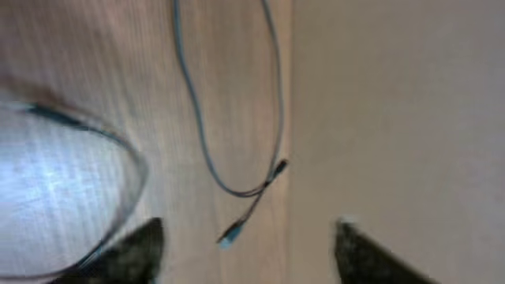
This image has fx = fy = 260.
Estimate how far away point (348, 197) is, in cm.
39.6
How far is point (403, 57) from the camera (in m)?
0.301
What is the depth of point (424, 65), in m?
0.289
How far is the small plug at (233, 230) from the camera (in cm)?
38.2
